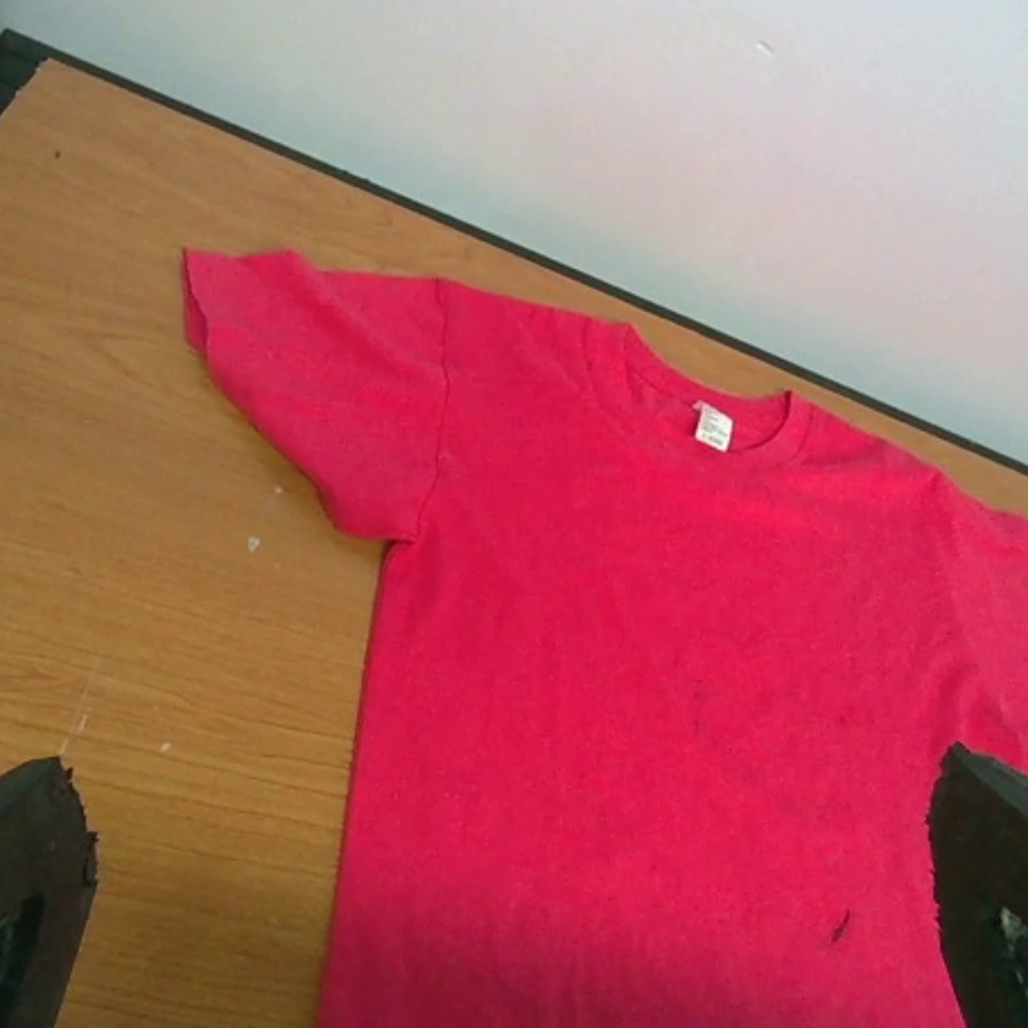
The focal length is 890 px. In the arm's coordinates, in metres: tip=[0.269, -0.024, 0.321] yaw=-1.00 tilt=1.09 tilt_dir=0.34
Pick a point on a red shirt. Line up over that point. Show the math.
Red shirt: pixel (676, 672)
Where the gripper would land: (180, 1014)
Offset right in the picture ≈ 0.238 m
Offset up in the picture ≈ 0.176 m
Picture right, in the arm's axes = (cos(yaw), sin(yaw)) = (cos(-1.00), sin(-1.00)) = (0.540, -0.841)
Picture up, in the arm's axes = (-sin(yaw), cos(yaw)) = (0.841, 0.540)
Move = offset right × picture right + offset up × picture up = 0.238 × (0.540, -0.841) + 0.176 × (0.841, 0.540) = (0.277, -0.105) m
New position = tip + move = (0.269, -0.024) + (0.277, -0.105) = (0.546, -0.129) m
Distance to move = √(0.277² + (-0.105)²) = 0.296 m
Lined up to begin with (within 0.02 m)? 0.296 ≥ 0.02, so no
